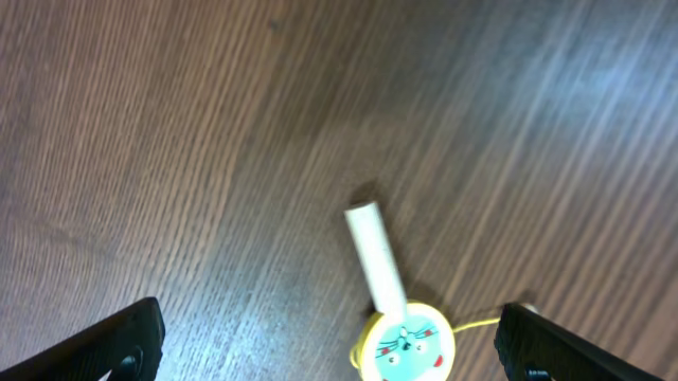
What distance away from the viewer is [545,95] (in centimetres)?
16.1

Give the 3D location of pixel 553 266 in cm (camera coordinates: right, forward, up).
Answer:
(11.1, 17.3, -3.9)

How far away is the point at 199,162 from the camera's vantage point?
0.547 feet

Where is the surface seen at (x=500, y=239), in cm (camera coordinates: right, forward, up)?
(8.2, 17.1, -2.5)

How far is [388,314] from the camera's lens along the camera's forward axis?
16.1cm

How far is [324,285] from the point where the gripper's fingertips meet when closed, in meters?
0.08

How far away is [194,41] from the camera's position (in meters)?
0.16

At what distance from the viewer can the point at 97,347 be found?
0.07m

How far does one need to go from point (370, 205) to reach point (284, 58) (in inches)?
3.10

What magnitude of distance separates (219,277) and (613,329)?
207 millimetres

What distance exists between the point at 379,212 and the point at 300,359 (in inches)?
3.54

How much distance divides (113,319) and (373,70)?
5.36 inches

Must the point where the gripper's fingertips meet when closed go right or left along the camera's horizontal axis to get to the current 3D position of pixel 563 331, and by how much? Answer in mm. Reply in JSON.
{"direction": "right", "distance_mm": 49}

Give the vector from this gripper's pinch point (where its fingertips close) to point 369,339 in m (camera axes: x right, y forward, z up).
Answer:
(0.016, 0.064, -0.035)

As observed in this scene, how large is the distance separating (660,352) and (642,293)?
36mm

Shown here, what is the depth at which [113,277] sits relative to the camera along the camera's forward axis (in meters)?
0.18

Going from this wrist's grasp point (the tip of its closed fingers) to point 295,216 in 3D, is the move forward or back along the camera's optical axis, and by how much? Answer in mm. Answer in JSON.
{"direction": "forward", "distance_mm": 76}

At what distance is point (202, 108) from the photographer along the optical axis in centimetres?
16.3

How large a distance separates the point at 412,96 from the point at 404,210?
0.178 ft

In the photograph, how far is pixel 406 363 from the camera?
0.16m

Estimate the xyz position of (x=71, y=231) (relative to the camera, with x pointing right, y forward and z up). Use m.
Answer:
(-0.134, 0.173, -0.021)

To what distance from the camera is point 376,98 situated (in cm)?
16.1
